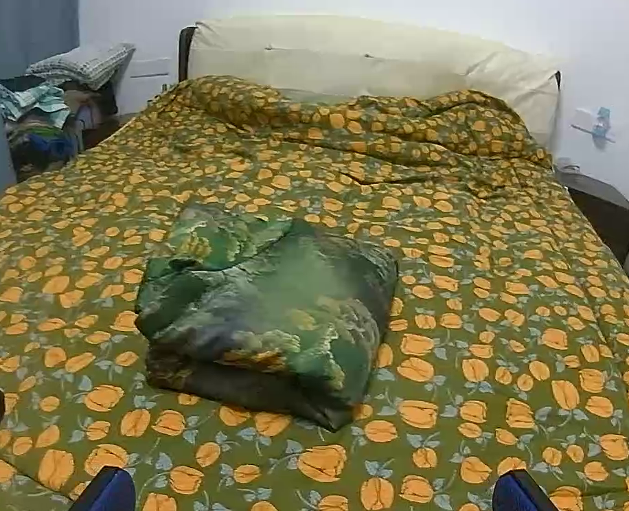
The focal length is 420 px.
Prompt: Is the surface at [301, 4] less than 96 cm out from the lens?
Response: No

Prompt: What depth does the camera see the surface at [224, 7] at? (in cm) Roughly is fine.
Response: 187

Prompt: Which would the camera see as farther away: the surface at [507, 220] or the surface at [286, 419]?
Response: surface at [507, 220]

